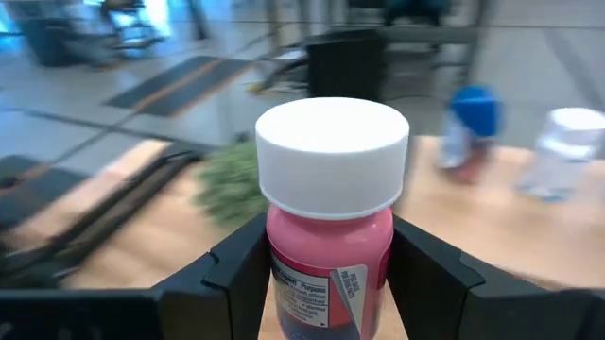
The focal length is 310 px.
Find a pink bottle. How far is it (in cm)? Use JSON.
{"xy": [333, 140], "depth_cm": 6.9}
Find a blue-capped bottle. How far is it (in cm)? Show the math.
Pixel: (474, 119)
Edge pixels: (458, 182), (481, 87)
Size in the image = √((481 - 458)² + (182 - 87)²) = 98 px
Actual size ≈ 10.1 cm
Distance = focal length · actual size / size in the image = 310 · 10.1 / 98 = 31.9 cm
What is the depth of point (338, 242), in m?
0.076
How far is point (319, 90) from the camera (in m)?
2.300
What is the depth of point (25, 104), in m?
3.268
